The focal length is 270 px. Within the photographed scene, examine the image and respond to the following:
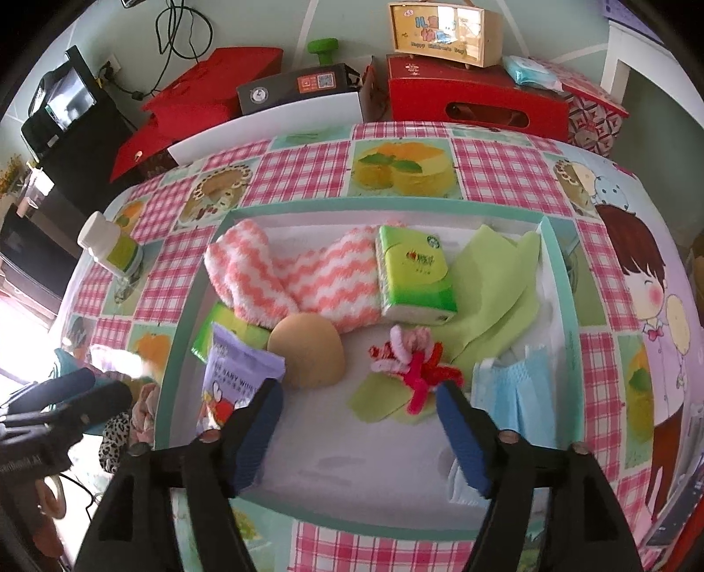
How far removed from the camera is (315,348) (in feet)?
0.517

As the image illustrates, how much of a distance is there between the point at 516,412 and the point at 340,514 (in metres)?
0.126

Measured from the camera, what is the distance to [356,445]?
0.156 meters

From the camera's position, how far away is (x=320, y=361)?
160 mm

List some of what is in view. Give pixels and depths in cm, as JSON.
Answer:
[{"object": "tan sponge", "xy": [308, 352], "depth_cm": 15.8}, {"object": "blue face mask", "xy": [515, 387], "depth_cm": 12.8}, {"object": "teal-rimmed tray", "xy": [189, 304], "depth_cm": 19.7}, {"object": "white board", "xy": [269, 123], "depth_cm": 35.2}, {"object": "pink-red pipe-cleaner toy", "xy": [414, 361], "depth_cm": 14.9}, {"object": "green cloth", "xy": [493, 282], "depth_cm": 17.5}]

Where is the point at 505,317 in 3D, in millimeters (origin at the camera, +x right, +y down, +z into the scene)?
(102, 5, 165)

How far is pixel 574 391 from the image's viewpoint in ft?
0.406

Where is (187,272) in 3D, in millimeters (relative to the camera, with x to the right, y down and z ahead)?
(-184, -41, 251)

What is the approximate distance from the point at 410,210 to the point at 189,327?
20.9cm

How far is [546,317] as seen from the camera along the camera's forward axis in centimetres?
16.6

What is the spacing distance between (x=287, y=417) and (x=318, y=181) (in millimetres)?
233

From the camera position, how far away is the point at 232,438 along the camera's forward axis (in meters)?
0.070

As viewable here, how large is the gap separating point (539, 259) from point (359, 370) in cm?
16.9

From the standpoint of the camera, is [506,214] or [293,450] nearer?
[293,450]

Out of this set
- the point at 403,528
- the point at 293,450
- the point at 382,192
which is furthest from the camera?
the point at 382,192

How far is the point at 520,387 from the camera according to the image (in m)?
0.126

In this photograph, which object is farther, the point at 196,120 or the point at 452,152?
the point at 196,120

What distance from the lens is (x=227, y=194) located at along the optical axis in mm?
295
